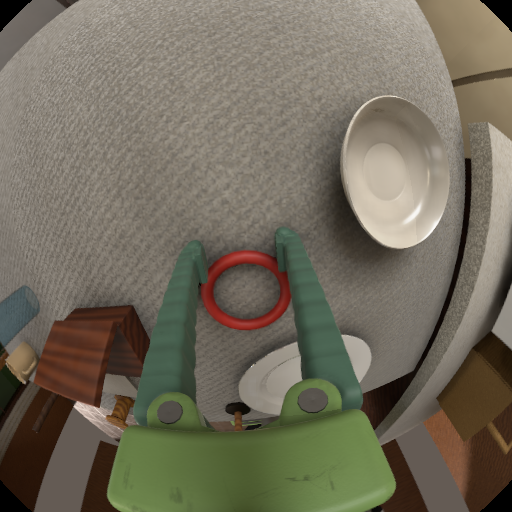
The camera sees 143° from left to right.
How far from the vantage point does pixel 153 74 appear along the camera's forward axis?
0.501 ft

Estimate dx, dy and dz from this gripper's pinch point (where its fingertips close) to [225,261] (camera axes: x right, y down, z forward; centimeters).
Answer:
(-1.6, 1.1, -0.6)

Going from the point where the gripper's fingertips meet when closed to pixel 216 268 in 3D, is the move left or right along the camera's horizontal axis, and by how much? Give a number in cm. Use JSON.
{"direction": "left", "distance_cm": 2.7}

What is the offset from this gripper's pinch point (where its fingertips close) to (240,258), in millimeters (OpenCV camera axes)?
(1, 8, -6)

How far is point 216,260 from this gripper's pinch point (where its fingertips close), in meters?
0.030

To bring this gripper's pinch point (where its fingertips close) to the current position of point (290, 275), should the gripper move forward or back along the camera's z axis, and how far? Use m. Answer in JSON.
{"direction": "back", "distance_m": 0.086}

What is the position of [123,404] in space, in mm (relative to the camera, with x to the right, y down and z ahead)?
(-317, 355, 326)

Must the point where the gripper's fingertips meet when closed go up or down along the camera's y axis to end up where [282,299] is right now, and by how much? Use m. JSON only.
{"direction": "down", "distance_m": 0.060}

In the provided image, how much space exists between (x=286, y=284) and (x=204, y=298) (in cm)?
10.1

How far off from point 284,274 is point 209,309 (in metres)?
0.103

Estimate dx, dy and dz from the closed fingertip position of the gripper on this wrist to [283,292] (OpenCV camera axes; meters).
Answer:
(0.052, 0.050, 0.016)

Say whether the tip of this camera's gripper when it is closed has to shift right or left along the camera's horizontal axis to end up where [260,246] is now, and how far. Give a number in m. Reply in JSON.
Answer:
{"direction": "right", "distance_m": 0.023}

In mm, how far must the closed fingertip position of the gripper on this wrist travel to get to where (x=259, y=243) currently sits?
25

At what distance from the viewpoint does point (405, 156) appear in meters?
0.200

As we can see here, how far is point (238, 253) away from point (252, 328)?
0.107m

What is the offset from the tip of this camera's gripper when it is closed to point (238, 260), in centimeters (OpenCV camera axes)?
(-0.2, 1.0, -0.6)

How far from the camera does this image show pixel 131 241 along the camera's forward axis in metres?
0.224

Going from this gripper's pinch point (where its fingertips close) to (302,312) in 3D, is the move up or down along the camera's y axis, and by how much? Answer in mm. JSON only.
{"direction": "down", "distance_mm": 33}

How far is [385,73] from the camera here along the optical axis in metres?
0.162

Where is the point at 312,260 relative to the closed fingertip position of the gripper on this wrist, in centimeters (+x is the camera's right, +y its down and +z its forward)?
(8.9, 1.1, 1.9)
